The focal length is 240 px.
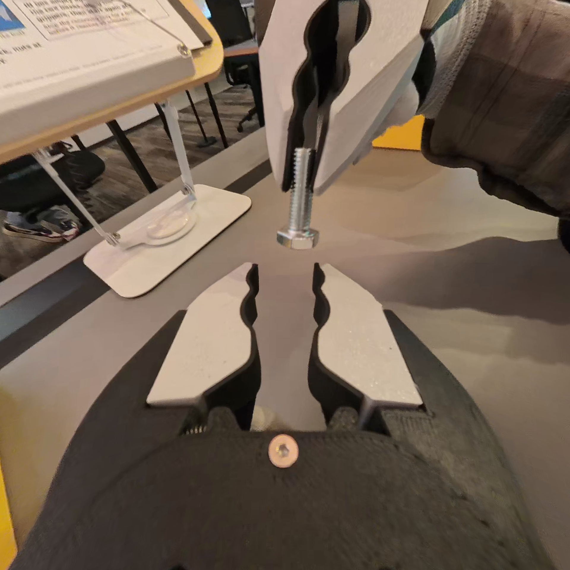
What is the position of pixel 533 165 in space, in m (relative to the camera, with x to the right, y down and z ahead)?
(0.180, -0.087, 0.173)

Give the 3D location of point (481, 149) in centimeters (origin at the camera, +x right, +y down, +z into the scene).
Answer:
(15.1, -10.3, 18.3)

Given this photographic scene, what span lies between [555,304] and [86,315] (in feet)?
1.50

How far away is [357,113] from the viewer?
8.5 cm

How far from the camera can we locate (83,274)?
1.085 feet

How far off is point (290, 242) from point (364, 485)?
0.258 ft

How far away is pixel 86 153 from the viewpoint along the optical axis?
4.326 feet

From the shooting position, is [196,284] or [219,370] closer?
[219,370]

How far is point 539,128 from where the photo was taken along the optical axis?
0.16m

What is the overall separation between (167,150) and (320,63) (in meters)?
3.48

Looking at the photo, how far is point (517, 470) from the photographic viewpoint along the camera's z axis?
0.14 metres

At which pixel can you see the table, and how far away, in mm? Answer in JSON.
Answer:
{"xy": [432, 308], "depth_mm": 210}

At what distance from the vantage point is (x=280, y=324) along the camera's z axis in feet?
0.74

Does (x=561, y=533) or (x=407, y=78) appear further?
(x=561, y=533)

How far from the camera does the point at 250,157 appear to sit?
48.6 centimetres

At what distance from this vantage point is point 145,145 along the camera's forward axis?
3150mm

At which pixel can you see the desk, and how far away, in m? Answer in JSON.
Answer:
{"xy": [511, 380], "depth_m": 0.166}

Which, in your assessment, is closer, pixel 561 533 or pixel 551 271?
pixel 561 533

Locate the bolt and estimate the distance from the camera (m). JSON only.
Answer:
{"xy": [298, 197], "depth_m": 0.094}

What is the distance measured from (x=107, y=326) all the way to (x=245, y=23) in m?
3.47
